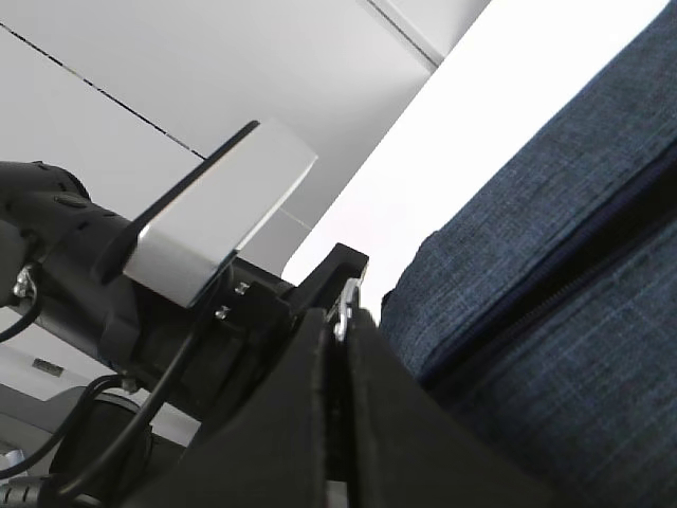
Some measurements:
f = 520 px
Q: How much distance separates the camera from the spot at (x=383, y=77)? [inches] Roughly is fine.
A: 34 inches
Q: what depth is the spot at (x=328, y=95) at
[inches] Roughly is fine.
A: 34 inches
Q: depth from camera for the spot at (x=420, y=404)
[inches] Roughly is fine.
A: 3 inches
Q: How far is the spot at (x=191, y=133) from where the picture was taken? [inches] Roughly is fine.
A: 37 inches
Q: Estimate the distance that separates the spot at (x=126, y=132) and the spot at (x=420, y=404). [inches] Roughly is fine.
A: 39 inches
Q: Need depth of the spot at (x=132, y=87) from the camera. [inches] Roughly is fine.
A: 35 inches
Q: Find the distance between the spot at (x=132, y=87) and the spot at (x=191, y=133). [inches] Roughly is fine.
A: 5 inches
Q: What's the depth to the spot at (x=323, y=126)? [inches] Roughly is fine.
A: 36 inches
